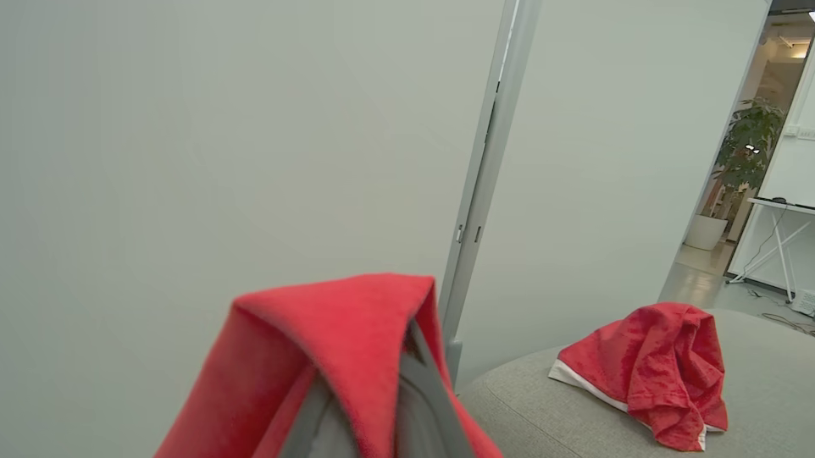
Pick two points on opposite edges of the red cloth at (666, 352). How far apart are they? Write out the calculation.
Real span ~ 14.7 cm
Opposite edges: (629, 413), (694, 307)
Apparent span = sqrt((694 - 629)**2 + (413 - 307)**2) = 124 px
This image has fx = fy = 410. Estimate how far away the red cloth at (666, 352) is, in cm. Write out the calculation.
Depth = focal length * real span / apparent span = 410 * 14.7 / 124 = 48.6 cm
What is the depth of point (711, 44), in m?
1.043
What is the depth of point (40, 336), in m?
0.502
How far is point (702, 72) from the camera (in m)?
1.068
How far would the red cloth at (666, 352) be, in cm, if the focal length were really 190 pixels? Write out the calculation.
Depth = focal length * real span / apparent span = 190 * 14.7 / 124 = 22.5 cm
